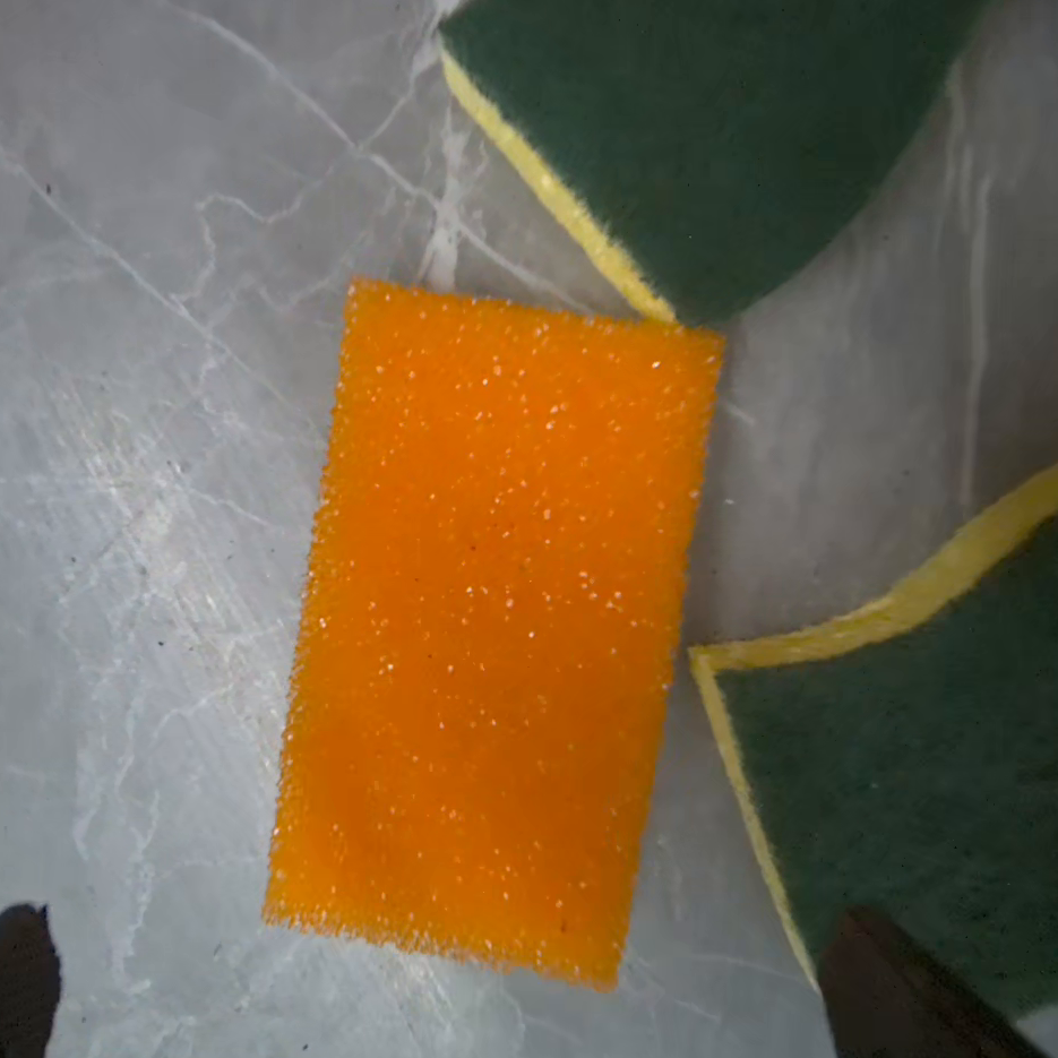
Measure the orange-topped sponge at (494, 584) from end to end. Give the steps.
True size ≈ 11.1 cm
Edges: (437, 952), (537, 310)
Size in pixels = √((537 - 437)² + (952 - 310)²) = 650 px
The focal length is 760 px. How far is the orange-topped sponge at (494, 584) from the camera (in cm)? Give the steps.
Depth = focal length · true size / size in pixels = 760 · 11.1 / 650 = 13.0 cm
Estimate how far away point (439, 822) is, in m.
0.14
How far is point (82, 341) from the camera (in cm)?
16.1
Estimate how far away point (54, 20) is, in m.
0.16
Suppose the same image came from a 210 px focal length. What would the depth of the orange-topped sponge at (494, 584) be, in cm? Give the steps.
Depth = focal length · true size / size in pixels = 210 · 11.1 / 650 = 3.6 cm
